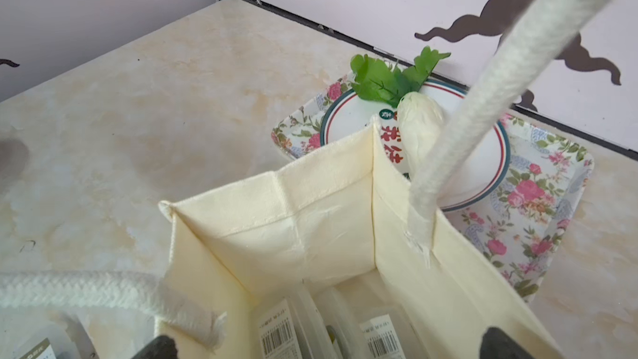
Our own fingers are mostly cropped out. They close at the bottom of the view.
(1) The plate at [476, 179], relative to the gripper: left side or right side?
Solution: Right.
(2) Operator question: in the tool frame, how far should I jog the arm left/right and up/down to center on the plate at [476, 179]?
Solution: 14.2 centimeters right, 5.5 centimeters down.
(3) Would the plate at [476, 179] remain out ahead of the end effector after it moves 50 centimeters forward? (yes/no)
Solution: No.
